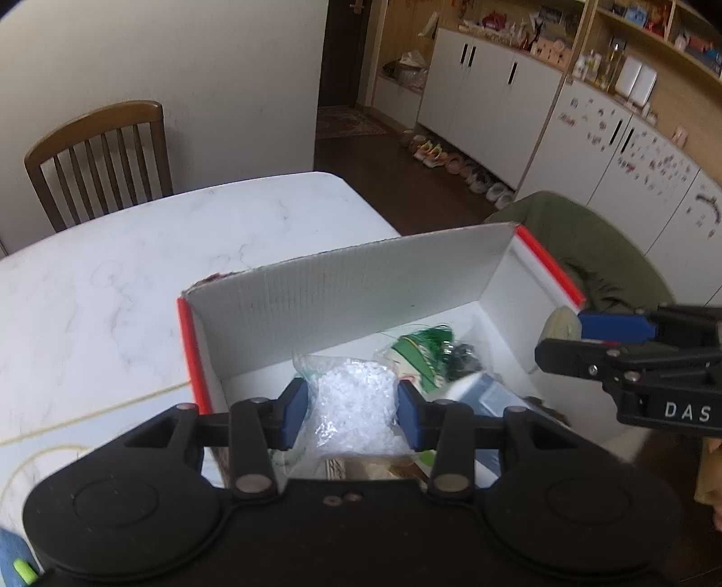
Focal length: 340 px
<question>Hey, which is nearer the camera, the marble-look dining table seen at (135,270) or point (493,101)?</question>
<answer>the marble-look dining table seen at (135,270)</answer>
